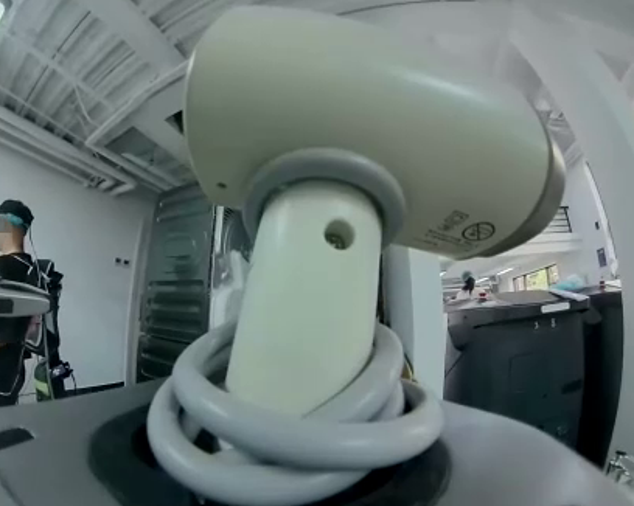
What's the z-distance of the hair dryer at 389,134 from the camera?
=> roughly 3.0 in
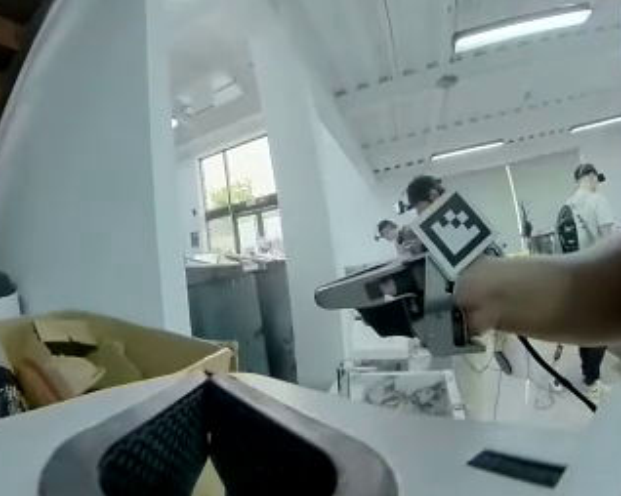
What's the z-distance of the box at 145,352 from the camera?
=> roughly 24.4 in
